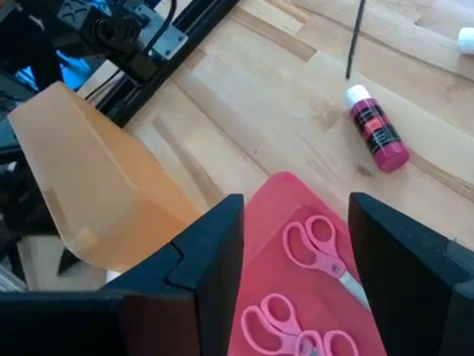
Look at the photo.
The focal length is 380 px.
How far should I advance the hand so its fingertips are level with the pink bottle located at 389,151? I need it in millimeters. Answer in a sentence.
I'd say 243 mm.
To center the gripper on the pink bottle located at 389,151, go left or right? Tell me briefly.
Right, that's it.
